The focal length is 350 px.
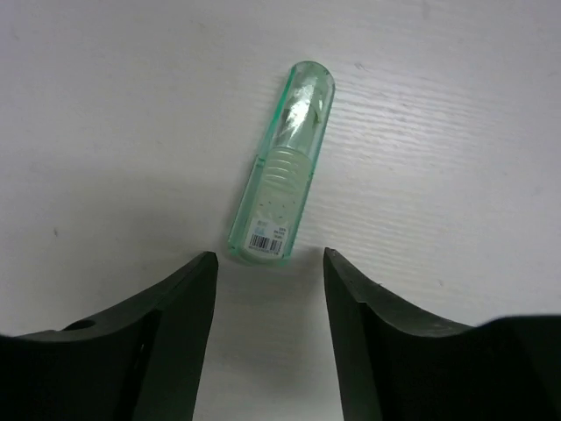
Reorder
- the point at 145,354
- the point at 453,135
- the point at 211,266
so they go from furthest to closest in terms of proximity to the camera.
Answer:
the point at 453,135
the point at 211,266
the point at 145,354

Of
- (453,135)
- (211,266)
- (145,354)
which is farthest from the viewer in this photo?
(453,135)

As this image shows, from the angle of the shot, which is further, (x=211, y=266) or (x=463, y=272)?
(x=463, y=272)

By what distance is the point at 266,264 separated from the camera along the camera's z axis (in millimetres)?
149

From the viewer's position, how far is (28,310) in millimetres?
148

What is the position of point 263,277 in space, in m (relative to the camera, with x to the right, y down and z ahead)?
(-0.008, 0.029, 0.156)

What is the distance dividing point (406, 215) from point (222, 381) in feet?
0.376

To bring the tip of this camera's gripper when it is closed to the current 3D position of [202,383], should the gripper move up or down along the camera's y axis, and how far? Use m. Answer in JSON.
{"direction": "down", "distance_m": 0.060}

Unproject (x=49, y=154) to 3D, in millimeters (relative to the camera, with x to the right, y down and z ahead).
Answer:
(-96, -24, 141)

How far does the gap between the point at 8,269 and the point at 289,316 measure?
0.123m

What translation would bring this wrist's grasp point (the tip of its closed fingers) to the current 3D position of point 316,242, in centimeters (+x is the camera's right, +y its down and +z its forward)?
(2.1, -0.6, 0.7)

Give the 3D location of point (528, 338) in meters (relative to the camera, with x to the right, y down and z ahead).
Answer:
(0.023, 0.012, 0.032)

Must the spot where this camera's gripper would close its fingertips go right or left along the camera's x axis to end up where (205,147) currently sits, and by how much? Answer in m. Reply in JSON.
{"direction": "left", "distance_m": 0.027}

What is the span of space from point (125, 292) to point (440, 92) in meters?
0.164

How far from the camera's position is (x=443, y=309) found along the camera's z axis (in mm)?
166

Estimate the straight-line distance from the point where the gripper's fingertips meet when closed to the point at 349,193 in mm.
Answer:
45

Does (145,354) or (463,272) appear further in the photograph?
(463,272)

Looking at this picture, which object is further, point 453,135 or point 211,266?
point 453,135

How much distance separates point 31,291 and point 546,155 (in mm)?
240

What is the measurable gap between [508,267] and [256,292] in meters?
0.122

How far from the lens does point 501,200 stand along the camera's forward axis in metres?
0.161

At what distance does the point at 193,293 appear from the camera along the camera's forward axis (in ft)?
0.348

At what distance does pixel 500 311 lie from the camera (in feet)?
0.553

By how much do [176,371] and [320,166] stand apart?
0.098m

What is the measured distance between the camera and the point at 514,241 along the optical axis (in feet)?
0.539

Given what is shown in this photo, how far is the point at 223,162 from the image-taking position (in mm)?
148

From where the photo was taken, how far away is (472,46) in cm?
15.1
